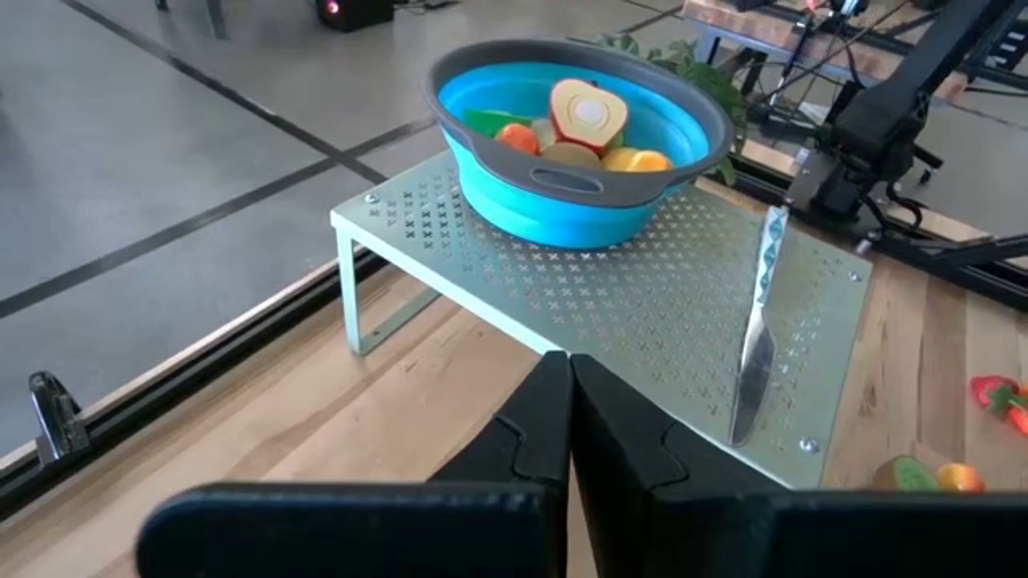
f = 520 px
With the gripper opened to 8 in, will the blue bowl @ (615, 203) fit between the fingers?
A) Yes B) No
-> A
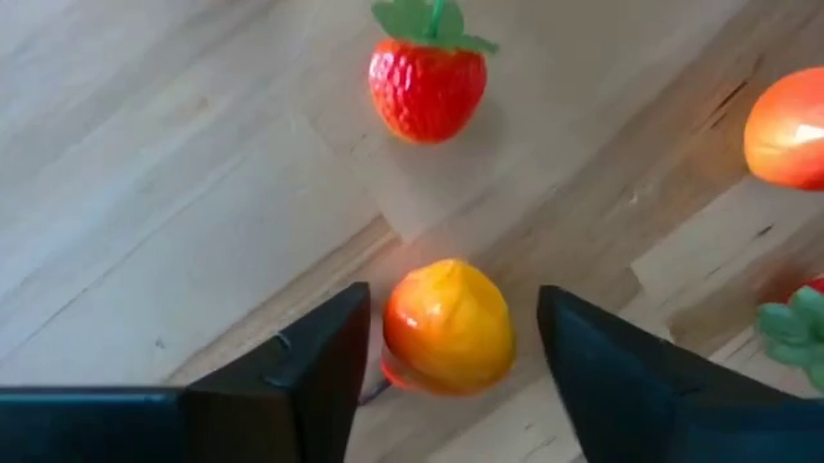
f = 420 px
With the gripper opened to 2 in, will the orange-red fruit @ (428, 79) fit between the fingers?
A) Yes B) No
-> A
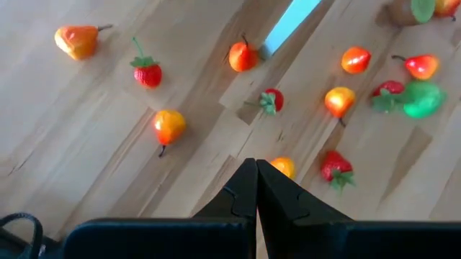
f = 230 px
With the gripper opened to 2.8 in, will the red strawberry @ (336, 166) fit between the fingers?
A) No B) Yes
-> B
